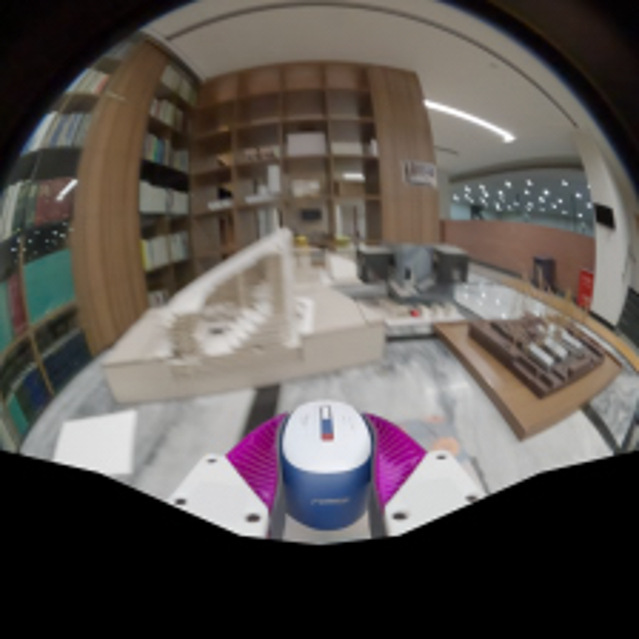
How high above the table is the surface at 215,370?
Its height is 5 cm.
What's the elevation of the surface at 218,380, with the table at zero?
Its height is 3 cm.
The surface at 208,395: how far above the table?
It's 0 cm up.
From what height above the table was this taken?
The camera is at 26 cm.
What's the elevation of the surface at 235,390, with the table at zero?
It's 0 cm up.
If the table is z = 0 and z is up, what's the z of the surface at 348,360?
Its height is 2 cm.
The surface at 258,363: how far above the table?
Its height is 5 cm.
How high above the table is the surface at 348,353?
Its height is 3 cm.
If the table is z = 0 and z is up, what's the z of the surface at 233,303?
It's 12 cm up.
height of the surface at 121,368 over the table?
Its height is 7 cm.
